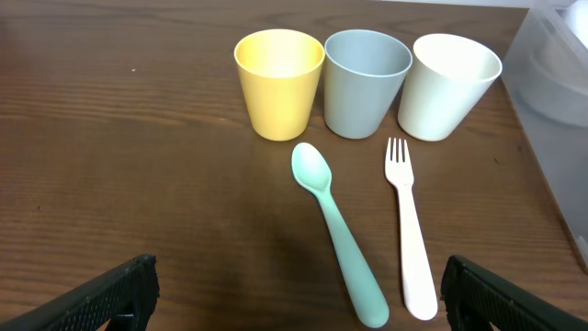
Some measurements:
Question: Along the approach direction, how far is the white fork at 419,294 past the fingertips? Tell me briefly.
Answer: The approach depth from the fingertips to the white fork at 419,294 is about 7.2 cm.

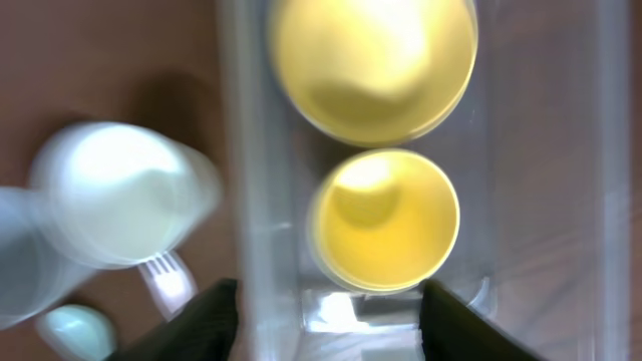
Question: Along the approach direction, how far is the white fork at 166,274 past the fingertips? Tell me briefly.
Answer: The approach depth from the fingertips to the white fork at 166,274 is about 13.4 cm.

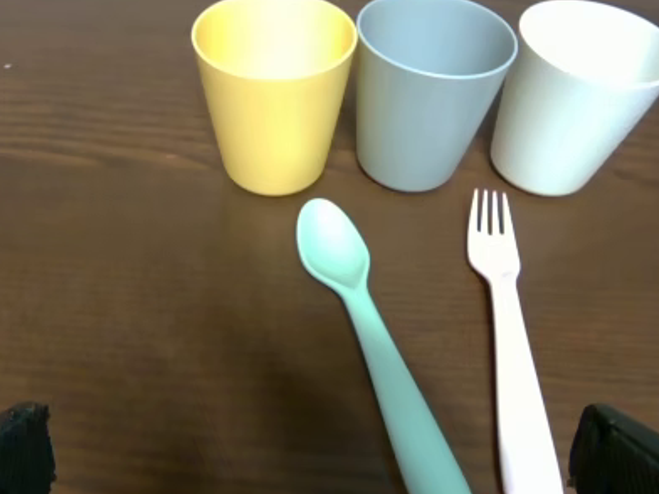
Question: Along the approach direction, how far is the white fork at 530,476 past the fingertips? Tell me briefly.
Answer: The approach depth from the fingertips to the white fork at 530,476 is about 7.2 cm.

